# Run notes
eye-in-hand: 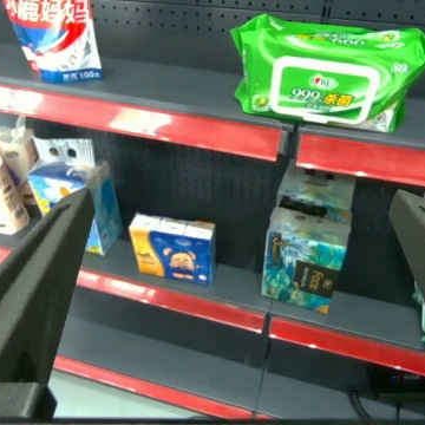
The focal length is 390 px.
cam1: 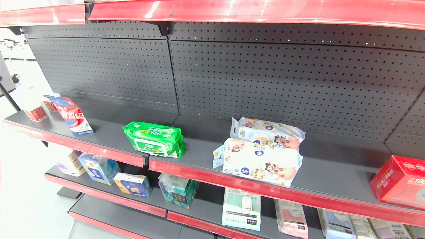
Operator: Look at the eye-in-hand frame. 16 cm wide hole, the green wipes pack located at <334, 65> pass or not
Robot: Yes.
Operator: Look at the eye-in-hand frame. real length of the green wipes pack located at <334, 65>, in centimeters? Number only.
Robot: 19
